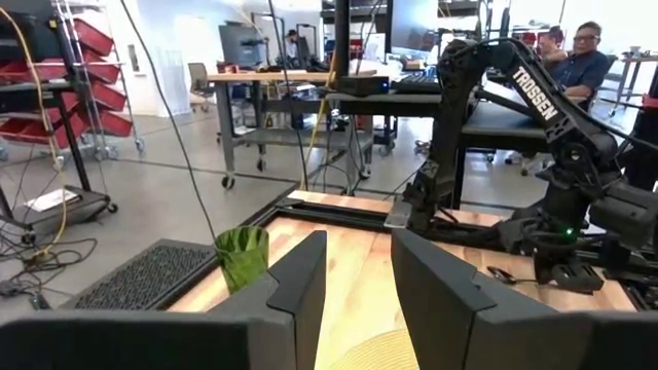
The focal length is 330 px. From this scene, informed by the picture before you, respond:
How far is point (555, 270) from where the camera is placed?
497mm

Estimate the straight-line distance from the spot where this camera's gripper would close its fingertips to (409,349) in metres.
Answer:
0.43

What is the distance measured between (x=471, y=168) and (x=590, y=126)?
3388 mm

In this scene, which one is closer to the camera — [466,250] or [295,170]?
[466,250]

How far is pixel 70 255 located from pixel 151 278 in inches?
71.26

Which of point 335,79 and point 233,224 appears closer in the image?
point 335,79

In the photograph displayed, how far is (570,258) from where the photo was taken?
0.51 meters

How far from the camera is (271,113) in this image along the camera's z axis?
144.25 inches

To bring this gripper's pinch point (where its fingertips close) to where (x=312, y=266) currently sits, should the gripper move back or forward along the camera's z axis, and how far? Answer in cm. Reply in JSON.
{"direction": "back", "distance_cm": 3.2}

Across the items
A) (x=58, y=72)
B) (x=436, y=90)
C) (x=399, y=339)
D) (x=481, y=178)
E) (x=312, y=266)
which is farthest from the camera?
(x=481, y=178)

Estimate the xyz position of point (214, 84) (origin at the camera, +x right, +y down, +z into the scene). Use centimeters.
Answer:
(-108.5, -95.9, 306.4)

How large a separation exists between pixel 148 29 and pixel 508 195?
5243 mm

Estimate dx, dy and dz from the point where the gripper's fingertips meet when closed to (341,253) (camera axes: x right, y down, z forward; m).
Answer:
(0.011, 0.119, 0.601)

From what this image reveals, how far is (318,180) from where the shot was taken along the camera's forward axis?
3.16 metres

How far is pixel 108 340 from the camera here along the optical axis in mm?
34

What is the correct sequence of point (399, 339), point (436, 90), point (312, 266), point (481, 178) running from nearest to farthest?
point (312, 266), point (399, 339), point (436, 90), point (481, 178)

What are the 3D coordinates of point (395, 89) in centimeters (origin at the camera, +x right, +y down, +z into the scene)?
(20.5, -31.9, 107.6)

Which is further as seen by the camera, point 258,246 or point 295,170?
point 295,170

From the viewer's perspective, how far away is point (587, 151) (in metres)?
0.45

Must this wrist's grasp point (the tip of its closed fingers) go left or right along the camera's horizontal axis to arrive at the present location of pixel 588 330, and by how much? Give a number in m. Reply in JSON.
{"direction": "right", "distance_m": 0.017}

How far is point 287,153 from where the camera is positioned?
426.4 cm

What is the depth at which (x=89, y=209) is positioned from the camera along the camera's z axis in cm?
268.2

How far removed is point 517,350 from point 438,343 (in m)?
0.03

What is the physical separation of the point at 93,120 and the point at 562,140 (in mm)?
4533

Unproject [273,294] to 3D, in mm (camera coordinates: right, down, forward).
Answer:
(-11, 20, 64)

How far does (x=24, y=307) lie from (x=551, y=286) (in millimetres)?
2353

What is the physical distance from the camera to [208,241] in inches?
92.37
